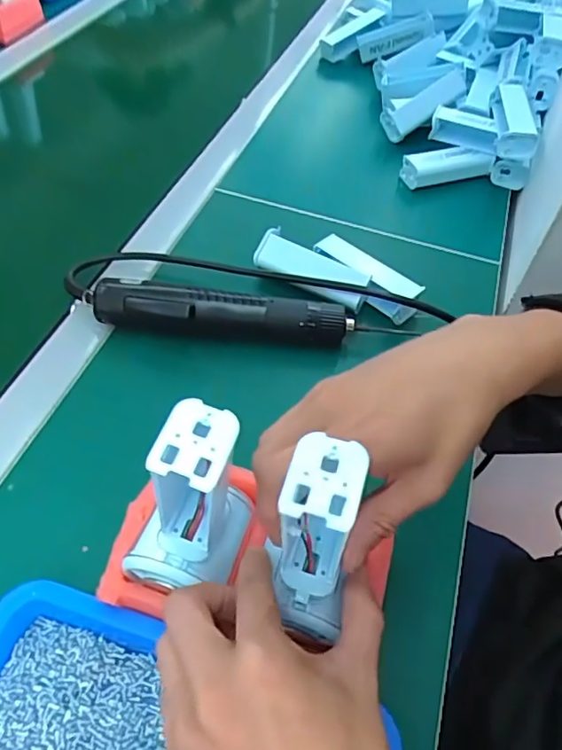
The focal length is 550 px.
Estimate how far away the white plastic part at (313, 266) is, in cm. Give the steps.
Edges: (257, 246), (364, 300)
True span parallel to the image plane ≈ 10.0 cm
Span in pixels = √((364 − 257)² + (300 − 246)²) = 120 px
Distance = focal length × true span ÷ span in pixels = 550 × 10.0 ÷ 120 = 45.8 cm
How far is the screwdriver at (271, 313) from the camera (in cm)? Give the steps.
Edges: (91, 296), (414, 334)
True span parallel to the image plane ≈ 25.6 cm
Span in pixels = √((414 − 91)² + (334 − 296)²) = 325 px
Distance = focal length × true span ÷ span in pixels = 550 × 25.6 ÷ 325 = 43.3 cm
